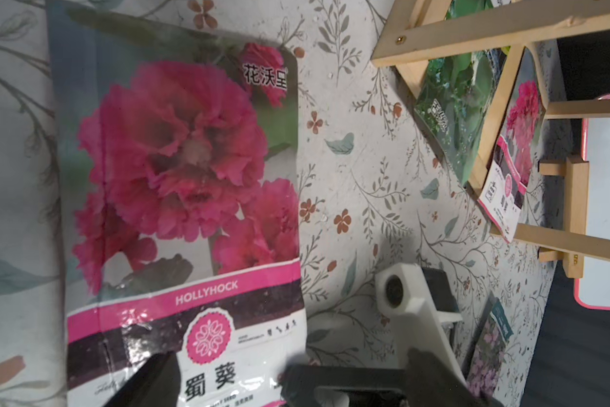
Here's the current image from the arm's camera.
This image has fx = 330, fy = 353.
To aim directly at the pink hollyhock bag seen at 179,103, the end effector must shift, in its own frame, up.
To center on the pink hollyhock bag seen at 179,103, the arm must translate left.
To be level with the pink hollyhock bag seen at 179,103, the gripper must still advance 7.5cm.
